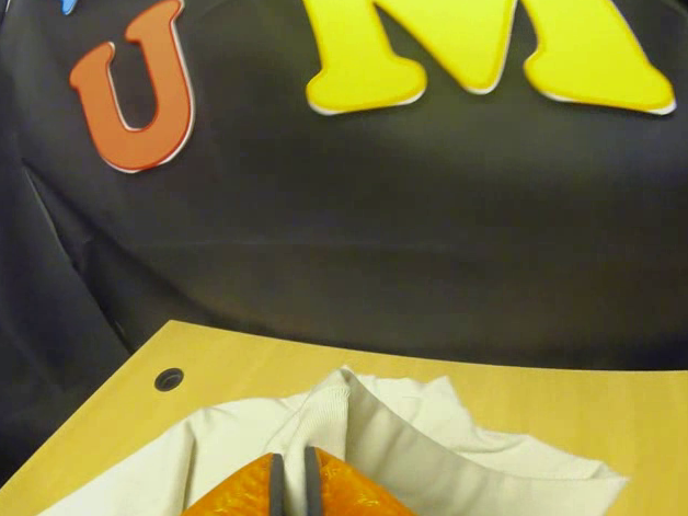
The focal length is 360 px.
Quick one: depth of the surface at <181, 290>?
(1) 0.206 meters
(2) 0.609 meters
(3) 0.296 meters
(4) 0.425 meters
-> 2
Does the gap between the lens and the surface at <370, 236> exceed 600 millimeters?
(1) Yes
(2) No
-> 2
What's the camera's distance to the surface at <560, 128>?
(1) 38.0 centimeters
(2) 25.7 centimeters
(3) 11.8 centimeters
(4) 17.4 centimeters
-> 2
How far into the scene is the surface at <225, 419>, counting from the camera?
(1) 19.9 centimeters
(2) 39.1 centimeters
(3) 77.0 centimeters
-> 2
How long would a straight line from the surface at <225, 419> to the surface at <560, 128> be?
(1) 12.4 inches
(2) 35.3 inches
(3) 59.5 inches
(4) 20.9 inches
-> 4
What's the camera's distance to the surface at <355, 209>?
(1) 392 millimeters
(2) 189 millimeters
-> 1
